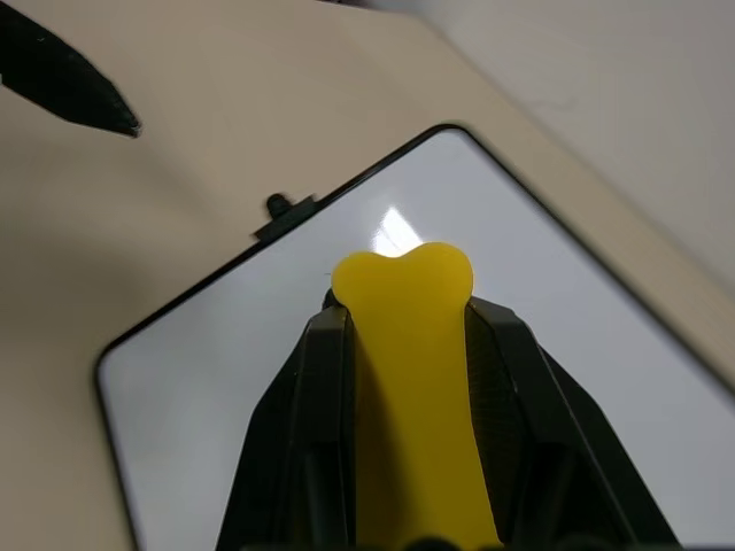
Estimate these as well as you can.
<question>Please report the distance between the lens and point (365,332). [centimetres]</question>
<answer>9.5</answer>
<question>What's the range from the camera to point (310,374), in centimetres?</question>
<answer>7.1</answer>
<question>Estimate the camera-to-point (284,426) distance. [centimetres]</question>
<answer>6.6</answer>
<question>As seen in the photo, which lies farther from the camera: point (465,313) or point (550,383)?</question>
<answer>point (465,313)</answer>
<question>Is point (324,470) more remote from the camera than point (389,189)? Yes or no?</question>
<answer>no</answer>
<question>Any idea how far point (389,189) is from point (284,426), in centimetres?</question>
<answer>15.0</answer>
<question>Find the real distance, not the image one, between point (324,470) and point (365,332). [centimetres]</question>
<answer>3.6</answer>
